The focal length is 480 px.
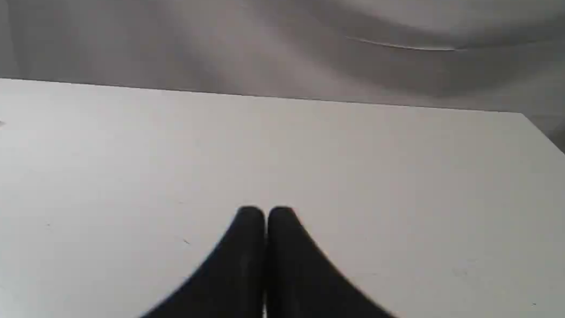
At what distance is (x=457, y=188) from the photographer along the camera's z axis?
532 mm

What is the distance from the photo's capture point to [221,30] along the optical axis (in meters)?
1.23

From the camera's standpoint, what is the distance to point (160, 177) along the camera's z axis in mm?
475

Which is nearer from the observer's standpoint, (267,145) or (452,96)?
(267,145)

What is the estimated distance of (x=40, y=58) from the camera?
1.23 metres

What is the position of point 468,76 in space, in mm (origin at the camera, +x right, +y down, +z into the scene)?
(491, -220, 1294)

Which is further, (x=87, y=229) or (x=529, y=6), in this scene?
(x=529, y=6)

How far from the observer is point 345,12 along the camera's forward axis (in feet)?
4.02

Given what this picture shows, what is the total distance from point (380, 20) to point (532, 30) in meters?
0.38

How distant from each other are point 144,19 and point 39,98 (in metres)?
0.68

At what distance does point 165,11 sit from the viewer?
47.21 inches

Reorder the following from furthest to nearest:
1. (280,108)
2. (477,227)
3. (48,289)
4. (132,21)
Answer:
(132,21), (280,108), (477,227), (48,289)

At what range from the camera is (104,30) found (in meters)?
1.21

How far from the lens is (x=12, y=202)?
1.355 ft

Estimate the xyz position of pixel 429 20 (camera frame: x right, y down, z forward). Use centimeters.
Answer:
(37.3, -35.3, 123.2)

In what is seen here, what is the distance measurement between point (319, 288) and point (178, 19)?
1.22 m

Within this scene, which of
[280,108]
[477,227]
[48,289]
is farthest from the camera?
[280,108]

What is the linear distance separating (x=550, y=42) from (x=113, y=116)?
1143 millimetres

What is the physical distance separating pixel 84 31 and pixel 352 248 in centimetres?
104.6

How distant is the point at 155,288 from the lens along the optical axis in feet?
1.16

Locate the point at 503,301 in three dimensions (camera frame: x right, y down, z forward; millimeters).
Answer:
(172, 111, 392)

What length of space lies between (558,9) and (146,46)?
3.420 ft

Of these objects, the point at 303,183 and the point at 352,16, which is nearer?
the point at 303,183
